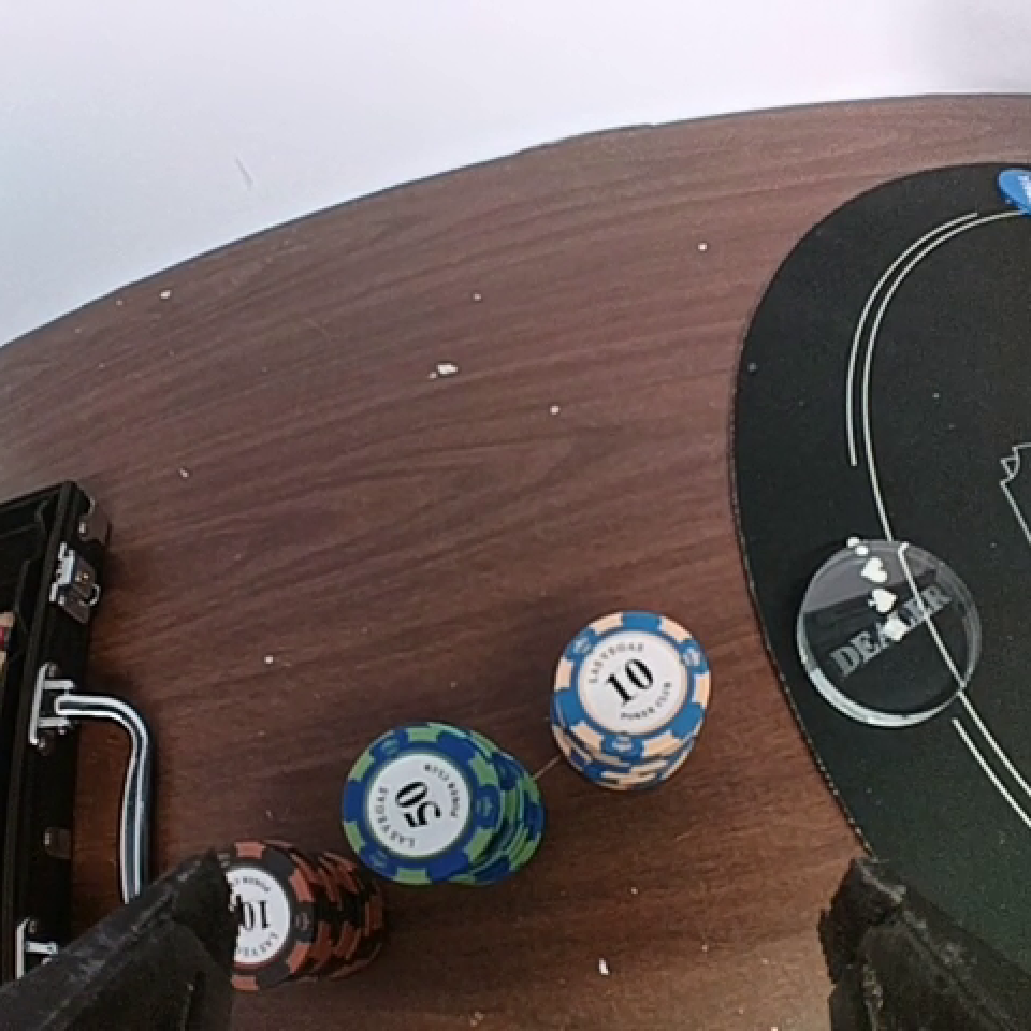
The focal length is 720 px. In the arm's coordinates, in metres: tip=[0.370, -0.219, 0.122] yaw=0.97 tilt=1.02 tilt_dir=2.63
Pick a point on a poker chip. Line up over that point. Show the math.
Poker chip: at (634, 677)
Spot straight below the gripper: (585, 938)
Error right in the image ≈ 0.017 m
Error up in the image ≈ 0.065 m
Image right, in the arm's axes = (cos(yaw), sin(yaw)) = (cos(0.97), sin(0.97)) = (0.565, 0.825)
Image up, in the arm's axes = (-sin(yaw), cos(yaw)) = (-0.825, 0.565)
Move = error right · image right + error up · image up = 0.017 · (0.565, 0.825) + 0.065 · (-0.825, 0.565) = (-0.044, 0.051) m
New position = tip + move = (0.370, -0.219) + (-0.044, 0.051) = (0.326, -0.168) m
Length of the move = √((-0.044)² + 0.051²) = 0.067 m
Lined up before moving (within 0.02 m)? 0.067 ≥ 0.02, so no
